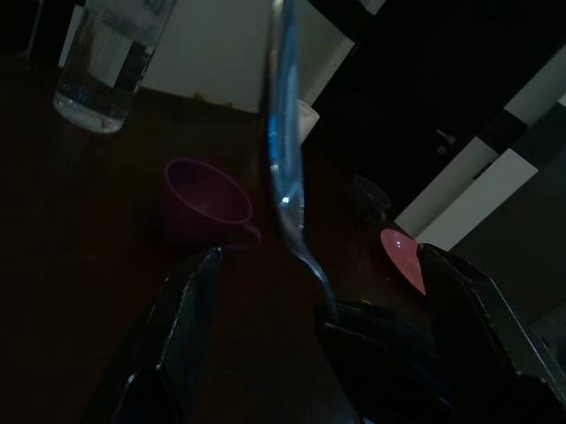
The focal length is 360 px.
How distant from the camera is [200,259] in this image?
92mm

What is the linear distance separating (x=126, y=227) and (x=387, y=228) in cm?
59.0

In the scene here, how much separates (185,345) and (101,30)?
36.9cm

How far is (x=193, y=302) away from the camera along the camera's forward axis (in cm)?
8.0

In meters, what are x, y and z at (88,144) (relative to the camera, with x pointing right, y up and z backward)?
(-0.211, 0.073, -0.384)

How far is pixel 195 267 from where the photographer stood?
0.284 feet

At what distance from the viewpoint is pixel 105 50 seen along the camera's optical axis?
1.152 feet

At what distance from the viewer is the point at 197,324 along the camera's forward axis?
81 millimetres

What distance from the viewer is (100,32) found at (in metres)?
0.34

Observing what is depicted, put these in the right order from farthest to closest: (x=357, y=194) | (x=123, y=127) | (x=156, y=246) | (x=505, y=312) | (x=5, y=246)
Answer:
(x=357, y=194), (x=123, y=127), (x=156, y=246), (x=5, y=246), (x=505, y=312)

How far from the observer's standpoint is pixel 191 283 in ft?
0.27

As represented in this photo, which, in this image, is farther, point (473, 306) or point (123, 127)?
point (123, 127)

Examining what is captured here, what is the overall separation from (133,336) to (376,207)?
0.67 metres

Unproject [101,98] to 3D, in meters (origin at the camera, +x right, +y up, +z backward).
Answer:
(-0.196, 0.120, -0.379)

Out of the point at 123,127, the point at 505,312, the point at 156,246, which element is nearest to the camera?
the point at 505,312

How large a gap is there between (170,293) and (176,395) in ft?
0.07

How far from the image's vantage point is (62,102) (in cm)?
38.1

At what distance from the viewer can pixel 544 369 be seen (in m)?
0.06

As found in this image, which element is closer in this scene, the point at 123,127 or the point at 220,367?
the point at 220,367

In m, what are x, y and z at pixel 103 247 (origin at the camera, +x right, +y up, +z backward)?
(-0.149, -0.029, -0.291)

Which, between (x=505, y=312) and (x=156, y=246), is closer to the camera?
(x=505, y=312)

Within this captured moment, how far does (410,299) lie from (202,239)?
401mm

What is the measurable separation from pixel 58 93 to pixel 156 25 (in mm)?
132
